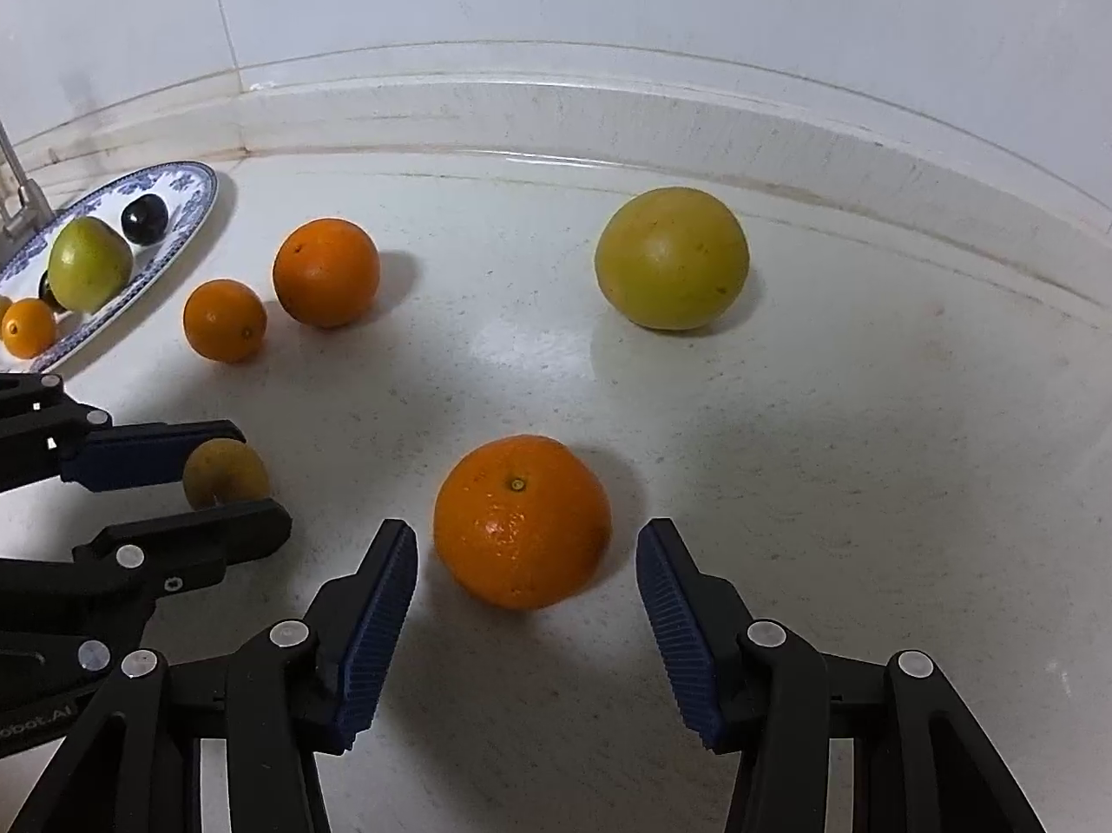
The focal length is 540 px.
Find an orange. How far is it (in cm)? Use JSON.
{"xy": [523, 521], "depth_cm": 10.7}
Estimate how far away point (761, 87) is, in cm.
21.4
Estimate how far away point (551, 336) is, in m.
0.184
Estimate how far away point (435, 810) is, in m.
0.092
